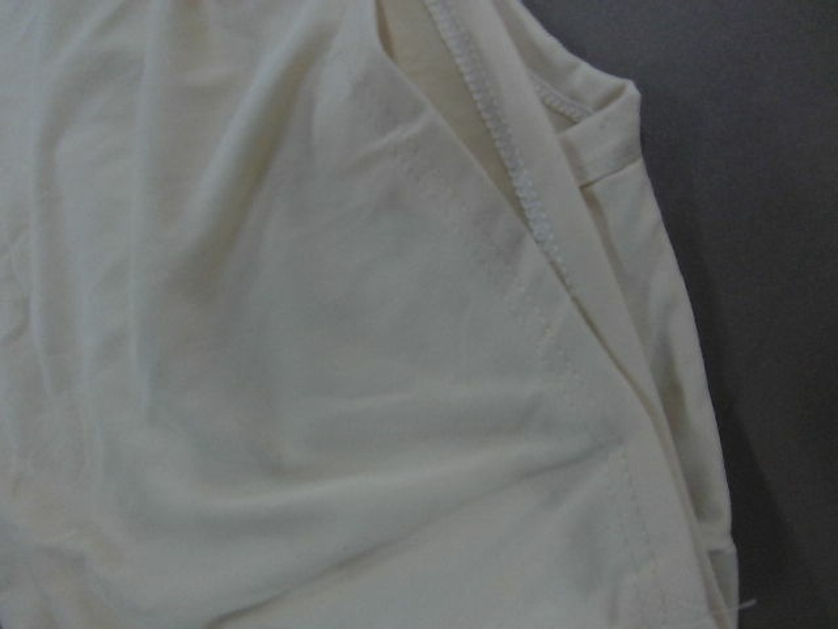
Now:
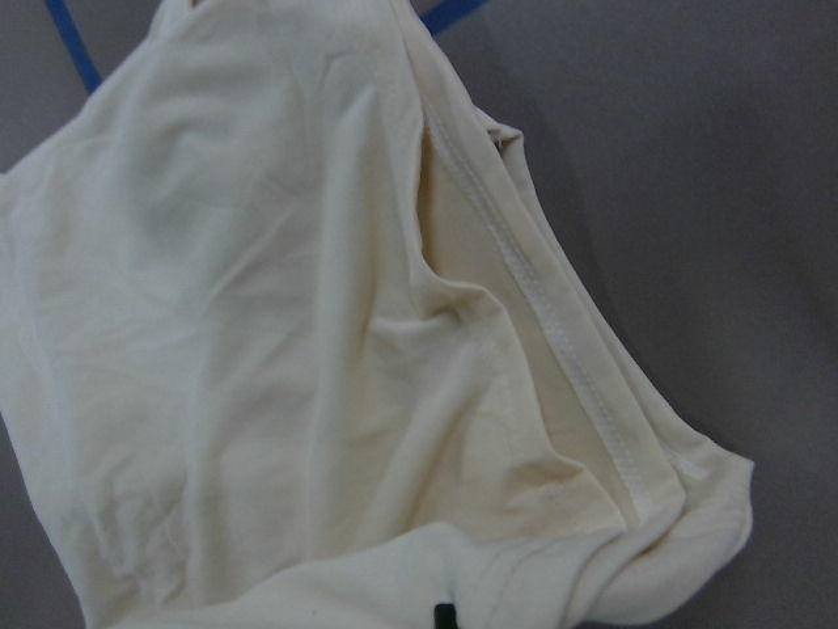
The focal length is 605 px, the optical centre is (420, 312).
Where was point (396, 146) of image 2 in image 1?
out of view
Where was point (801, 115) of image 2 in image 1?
out of view
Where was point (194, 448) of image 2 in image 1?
[135, 286]
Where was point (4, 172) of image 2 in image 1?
out of view
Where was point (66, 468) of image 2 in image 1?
out of view
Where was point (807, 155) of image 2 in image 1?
out of view
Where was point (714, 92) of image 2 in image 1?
out of view
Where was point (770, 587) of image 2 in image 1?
out of view
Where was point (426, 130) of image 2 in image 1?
out of view
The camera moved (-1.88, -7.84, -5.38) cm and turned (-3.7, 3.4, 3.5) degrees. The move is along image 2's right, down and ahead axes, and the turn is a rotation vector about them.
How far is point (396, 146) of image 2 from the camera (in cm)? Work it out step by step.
In image 1: out of view, so can't triangulate
Depth by eye ≈ 23.7 cm
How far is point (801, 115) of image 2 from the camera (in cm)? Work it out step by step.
In image 1: out of view, so can't triangulate
Depth by eye ≈ 20.9 cm
